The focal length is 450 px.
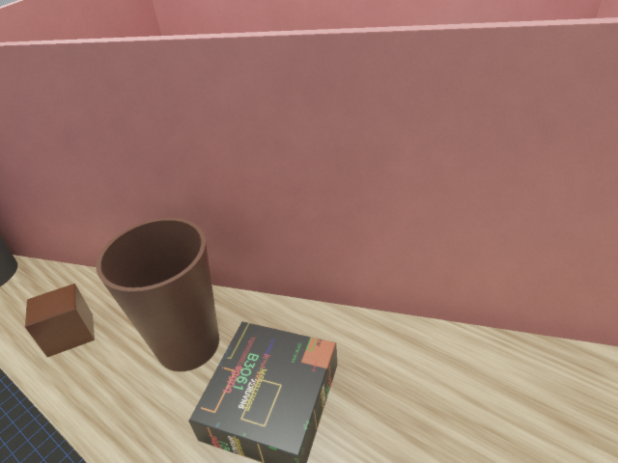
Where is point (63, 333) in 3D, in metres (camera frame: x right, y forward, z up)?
(-0.200, 0.352, -0.083)

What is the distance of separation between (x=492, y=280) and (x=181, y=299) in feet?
0.710

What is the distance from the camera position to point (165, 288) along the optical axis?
27.3cm

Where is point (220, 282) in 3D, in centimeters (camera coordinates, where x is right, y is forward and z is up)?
(-8.1, 40.7, -4.7)

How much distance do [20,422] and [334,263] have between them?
3.499 ft

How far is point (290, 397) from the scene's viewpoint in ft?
0.947

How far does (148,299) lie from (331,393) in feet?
0.475

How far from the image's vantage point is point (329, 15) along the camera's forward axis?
61.3 cm

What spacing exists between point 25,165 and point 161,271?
0.528 feet

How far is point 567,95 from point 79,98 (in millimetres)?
308

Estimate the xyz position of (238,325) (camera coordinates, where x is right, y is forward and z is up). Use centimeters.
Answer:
(-6.0, 37.3, -7.9)

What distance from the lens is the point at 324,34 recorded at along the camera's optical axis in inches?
9.69

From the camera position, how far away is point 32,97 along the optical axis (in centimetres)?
32.4

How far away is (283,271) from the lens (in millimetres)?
376

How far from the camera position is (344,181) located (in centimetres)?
30.4

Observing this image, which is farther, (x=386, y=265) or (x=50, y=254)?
(x=50, y=254)

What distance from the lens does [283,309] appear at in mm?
384

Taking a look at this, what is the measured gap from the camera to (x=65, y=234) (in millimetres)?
423

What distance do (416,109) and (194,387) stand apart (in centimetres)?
24.7
